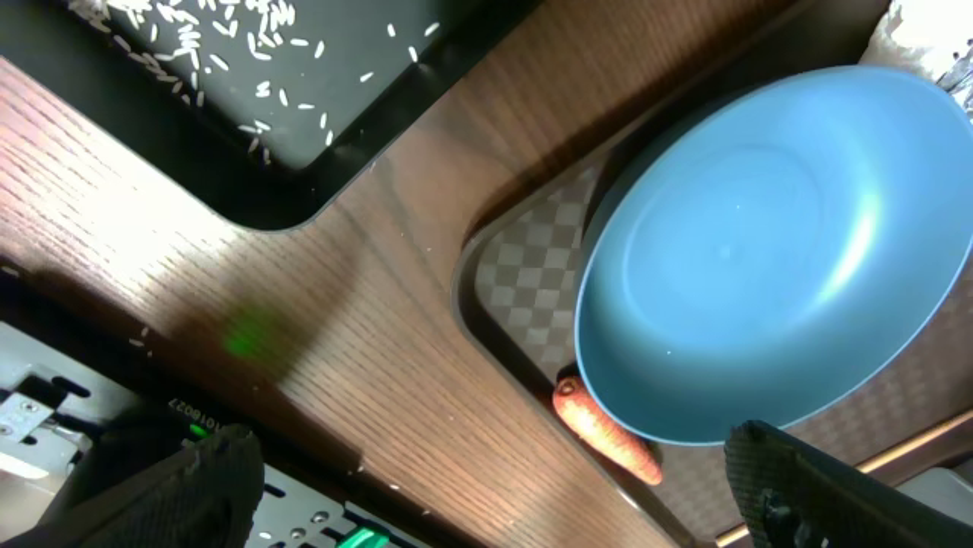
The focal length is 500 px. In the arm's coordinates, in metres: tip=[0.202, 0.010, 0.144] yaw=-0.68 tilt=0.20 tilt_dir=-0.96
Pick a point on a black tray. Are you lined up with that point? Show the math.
Black tray: pixel (268, 198)
Spot straight below the gripper: (424, 187)
Offset right in the picture ≈ -0.063 m
Offset up in the picture ≈ 0.005 m (as if seen from straight overhead; perspective puts the point's pixel below the landing spot)
Picture right, in the arm's axes = (cos(yaw), sin(yaw)) = (cos(-0.68), sin(-0.68)) = (0.778, -0.629)
Picture up, in the arm's axes = (-sin(yaw), cos(yaw)) = (0.629, 0.778)
Move = offset right · picture right + offset up · picture up = -0.063 · (0.778, -0.629) + 0.005 · (0.629, 0.778) = (-0.046, 0.044) m
Target = tip + move = (0.202, 0.010) + (-0.046, 0.044) = (0.156, 0.054) m
Distance to move = √((-0.046)² + 0.044²) = 0.064 m
Lined up (within 0.02 m)? 0.064 ≥ 0.02, so no
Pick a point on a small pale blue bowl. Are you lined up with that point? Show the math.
Small pale blue bowl: pixel (779, 245)
Spot straight below the gripper: (424, 187)
Offset right in the picture ≈ 0.193 m
Offset up in the picture ≈ -0.041 m
Picture right, in the arm's axes = (cos(yaw), sin(yaw)) = (cos(-0.68), sin(-0.68)) = (0.778, -0.629)
Picture up, in the arm's axes = (-sin(yaw), cos(yaw)) = (0.629, 0.778)
Move = offset right · picture right + offset up · picture up = 0.193 · (0.778, -0.629) + (-0.041) · (0.629, 0.778) = (0.124, -0.153) m
Target = tip + move = (0.202, 0.010) + (0.124, -0.153) = (0.326, -0.143) m
Distance to move = √(0.124² + (-0.153)²) = 0.197 m
Lined up (within 0.02 m)? 0.197 ≥ 0.02, so no
